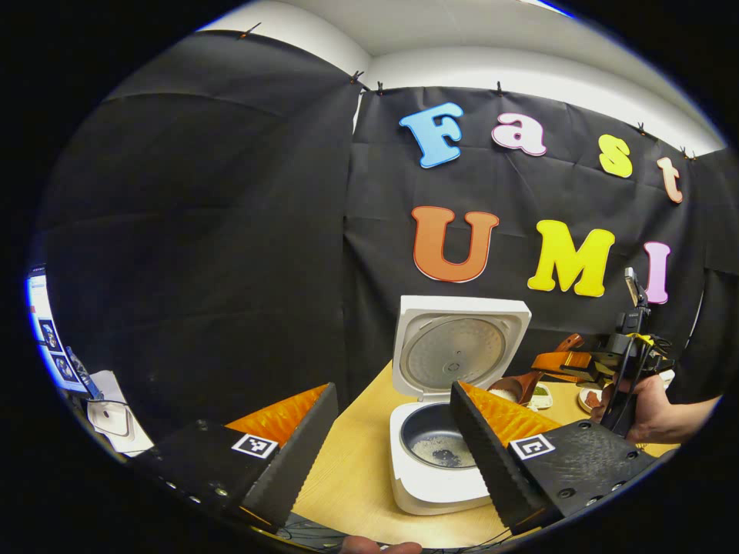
Q1. The spot at pixel column 474, row 250 or the open rice cooker at pixel column 444, row 430: which one is nearer the camera?
A1. The open rice cooker at pixel column 444, row 430.

Q2. What's the camera's distance to the spot at pixel column 359, row 355, in cm?
A2. The depth is 98.3 centimeters.

Q3. What's the camera's distance to the spot at pixel column 255, row 225, in cm?
A3. I'd say 63.8 centimeters.

Q4. What distance is the spot at pixel column 606, row 267 from the camera at, in cm?
A4. Roughly 57.6 centimeters from the viewpoint.

Q5. Which of the spot at pixel column 259, row 231 and the spot at pixel column 328, row 157 is the camera farther from?
A5. The spot at pixel column 328, row 157 is the farther one.

